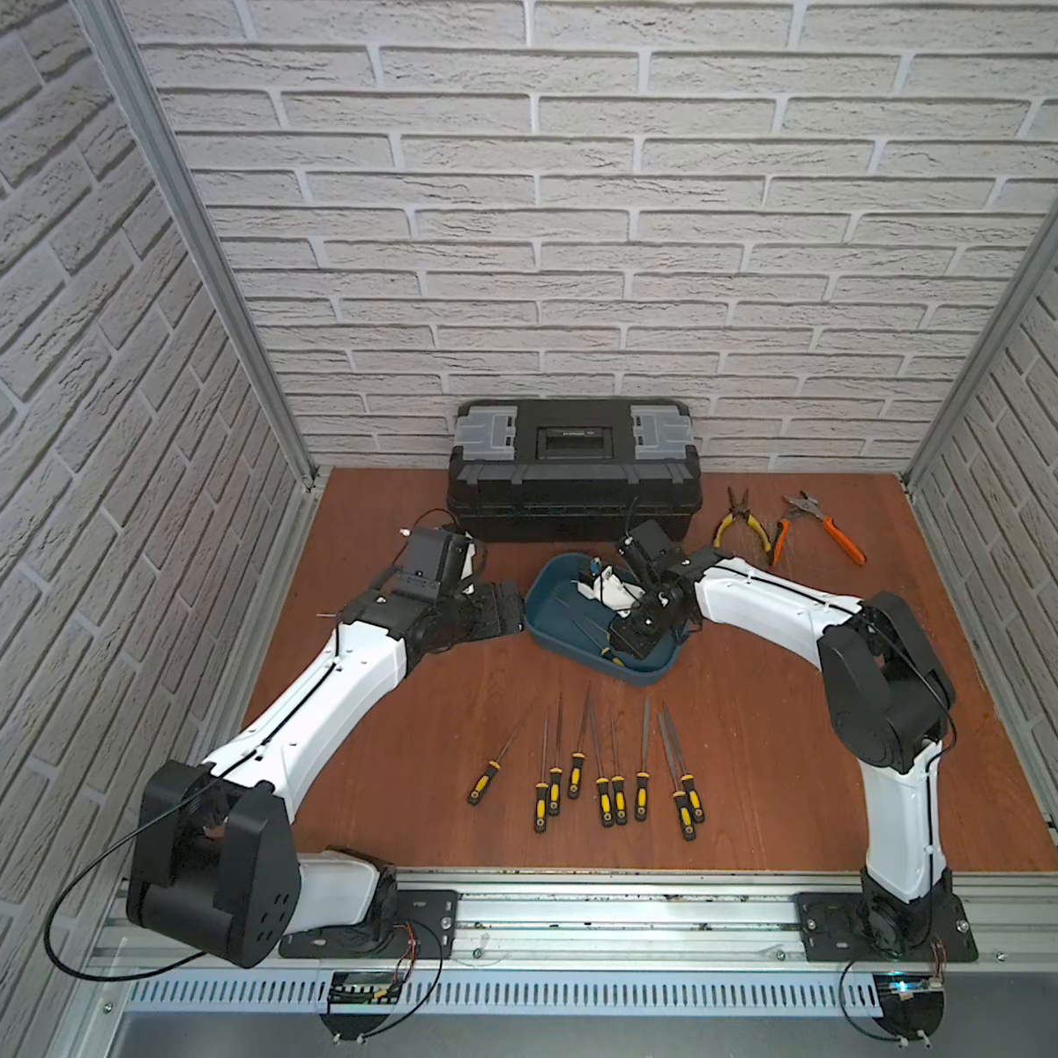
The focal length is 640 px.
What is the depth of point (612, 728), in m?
0.91
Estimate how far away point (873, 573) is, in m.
1.10
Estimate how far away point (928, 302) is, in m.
0.99
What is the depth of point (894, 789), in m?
0.57
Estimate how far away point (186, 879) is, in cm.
42.9
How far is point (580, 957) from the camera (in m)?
0.74
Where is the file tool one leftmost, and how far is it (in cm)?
(477, 794), 84.6 cm
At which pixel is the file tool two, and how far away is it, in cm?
(542, 789), 85.2 cm
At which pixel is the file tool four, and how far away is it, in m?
(579, 756), 0.880 m
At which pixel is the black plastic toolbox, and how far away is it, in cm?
(522, 470), 99.5 cm
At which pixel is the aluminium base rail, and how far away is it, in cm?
(509, 922), 76.8 cm
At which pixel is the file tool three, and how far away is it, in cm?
(555, 773), 86.2 cm
